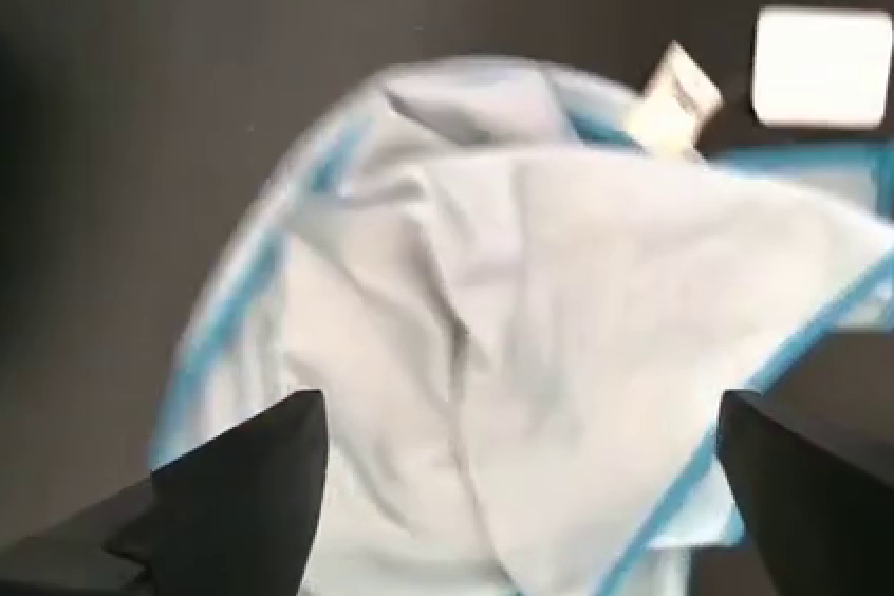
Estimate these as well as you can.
Provide the 3D position vector of the white paper-like tag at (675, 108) in the camera's frame, axes x right, y down, z forward, in inches. (2.9, -2.9, 9.4)
